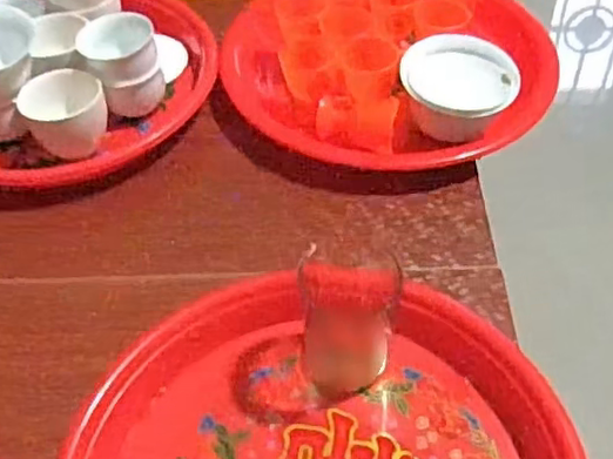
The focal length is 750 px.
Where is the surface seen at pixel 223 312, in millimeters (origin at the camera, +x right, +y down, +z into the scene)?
(-49, 50, 454)

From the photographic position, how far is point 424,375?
0.427m

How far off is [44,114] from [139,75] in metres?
0.071

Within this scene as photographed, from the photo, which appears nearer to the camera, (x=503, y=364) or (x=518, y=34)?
(x=503, y=364)

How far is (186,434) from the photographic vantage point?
410 mm

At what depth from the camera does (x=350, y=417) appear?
1.363ft

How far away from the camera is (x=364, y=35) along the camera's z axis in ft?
1.789

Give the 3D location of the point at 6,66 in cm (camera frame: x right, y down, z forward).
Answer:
(-20.7, -11.3, 52.6)

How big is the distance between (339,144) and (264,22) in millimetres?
121

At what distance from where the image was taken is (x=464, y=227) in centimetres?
50.2

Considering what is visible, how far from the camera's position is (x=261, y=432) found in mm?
414

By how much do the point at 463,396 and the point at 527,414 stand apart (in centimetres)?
4.0

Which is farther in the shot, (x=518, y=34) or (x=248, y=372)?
(x=518, y=34)

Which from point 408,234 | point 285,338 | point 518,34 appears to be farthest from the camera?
point 518,34

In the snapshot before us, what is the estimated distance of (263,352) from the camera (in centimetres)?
44.2

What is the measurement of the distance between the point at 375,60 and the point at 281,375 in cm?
23.6

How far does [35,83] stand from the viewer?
533 millimetres

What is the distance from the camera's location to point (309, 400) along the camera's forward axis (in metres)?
0.423

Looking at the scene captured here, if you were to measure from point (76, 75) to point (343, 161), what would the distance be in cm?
20.1

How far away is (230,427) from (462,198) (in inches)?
8.79

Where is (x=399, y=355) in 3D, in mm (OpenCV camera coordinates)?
(54, 72, 432)

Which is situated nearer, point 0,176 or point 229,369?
point 229,369

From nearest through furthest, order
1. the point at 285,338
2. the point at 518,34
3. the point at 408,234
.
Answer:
the point at 285,338 → the point at 408,234 → the point at 518,34
